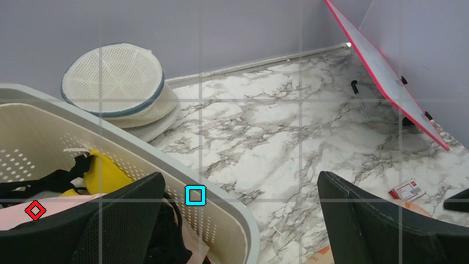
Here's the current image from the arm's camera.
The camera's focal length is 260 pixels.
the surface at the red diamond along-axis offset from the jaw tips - 0.046 m
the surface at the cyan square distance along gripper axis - 0.059 m
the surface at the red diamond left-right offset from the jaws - 0.235 m left
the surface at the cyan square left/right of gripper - Left
